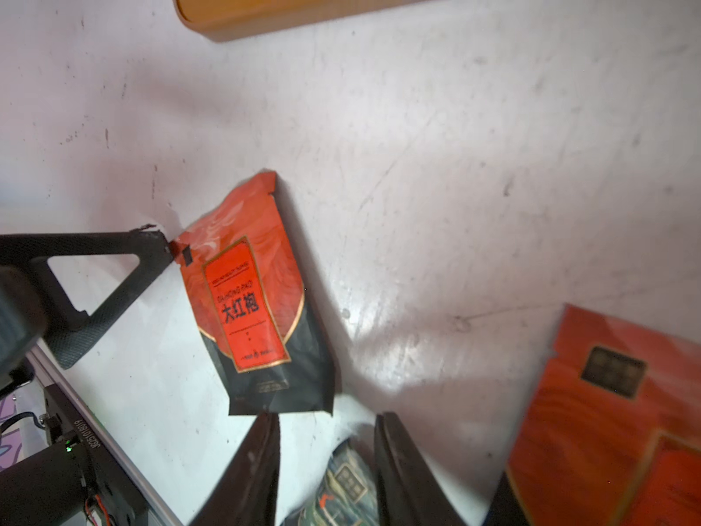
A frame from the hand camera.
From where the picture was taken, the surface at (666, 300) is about 6.7 centimeters away.
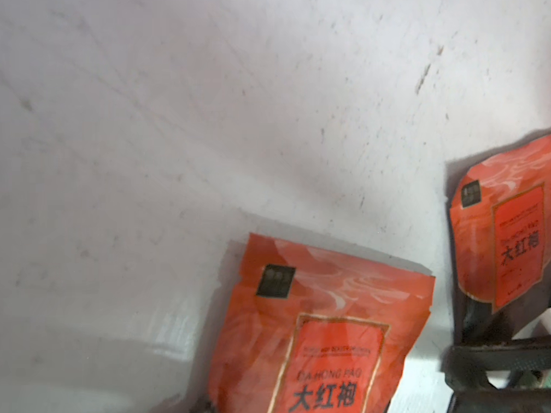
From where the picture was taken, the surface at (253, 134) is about 9.6 centimeters away.
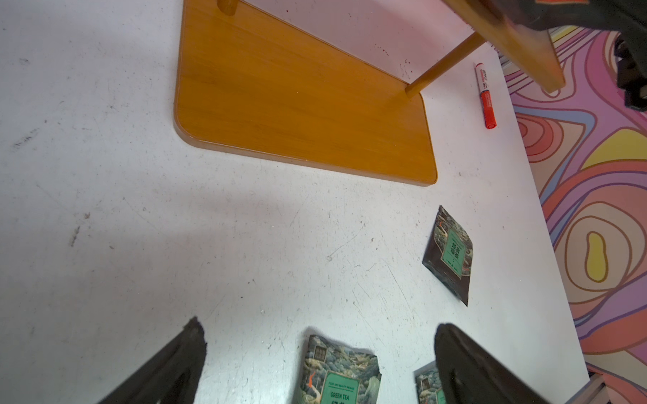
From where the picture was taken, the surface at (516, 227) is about 43.2 centimeters away.
